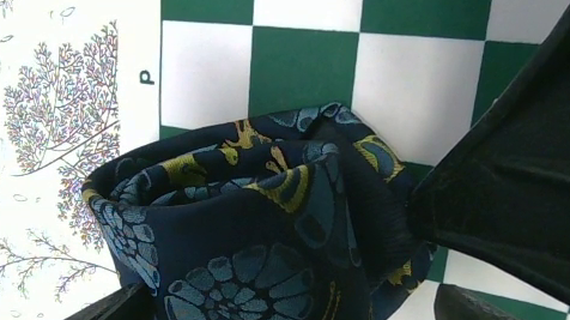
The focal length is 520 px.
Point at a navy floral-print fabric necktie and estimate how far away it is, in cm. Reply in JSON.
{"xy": [250, 213], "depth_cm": 11.7}
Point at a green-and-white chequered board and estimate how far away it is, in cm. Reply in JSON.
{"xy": [394, 26], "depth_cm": 15.3}
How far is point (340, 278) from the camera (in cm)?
12.7
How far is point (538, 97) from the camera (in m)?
0.108
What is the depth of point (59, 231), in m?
0.231
